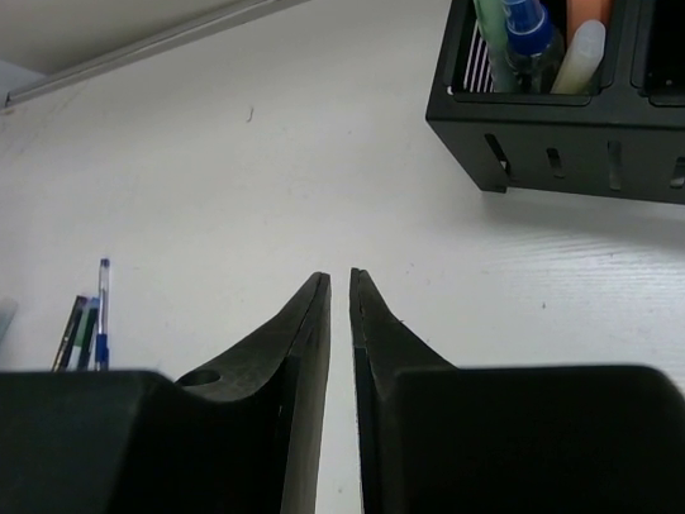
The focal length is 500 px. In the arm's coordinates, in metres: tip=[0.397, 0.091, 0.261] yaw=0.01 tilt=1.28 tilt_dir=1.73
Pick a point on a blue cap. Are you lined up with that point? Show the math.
Blue cap: at (528, 24)
Spot straight below the gripper: (507, 353)
Offset right in the picture ~ 0.058 m
Offset up in the picture ~ 0.143 m
Picture right, in the arm's axes = (cos(yaw), sin(yaw)) = (cos(0.01), sin(0.01)) = (1.000, 0.010)
Picture up, in the arm's axes = (-sin(yaw), cos(yaw)) = (-0.010, 1.000)
Move = offset right * picture right + offset up * picture up = 0.058 * (1.000, 0.010) + 0.143 * (-0.010, 1.000) = (0.057, 0.144) m
New position = tip + move = (0.397, 0.091) + (0.057, 0.144) = (0.454, 0.235) m
Distance to move = sqrt(0.057**2 + 0.144**2) = 0.155 m
Lined up (within 0.02 m)? 0.155 >= 0.02, so no
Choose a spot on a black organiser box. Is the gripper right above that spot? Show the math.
Black organiser box: at (666, 131)
Spot straight below the gripper: (507, 353)
Offset right in the picture ~ 0.106 m
Offset up in the picture ~ 0.076 m
Picture right, in the arm's axes = (cos(yaw), sin(yaw)) = (cos(0.01), sin(0.01)) = (1.000, 0.010)
Picture up, in the arm's axes = (-sin(yaw), cos(yaw)) = (-0.010, 1.000)
Move = offset right * picture right + offset up * picture up = 0.106 * (1.000, 0.010) + 0.076 * (-0.010, 1.000) = (0.105, 0.077) m
New position = tip + move = (0.397, 0.091) + (0.105, 0.077) = (0.502, 0.168) m
Distance to move = sqrt(0.105**2 + 0.077**2) = 0.130 m
Lined up (within 0.02 m)? 0.130 >= 0.02, so no
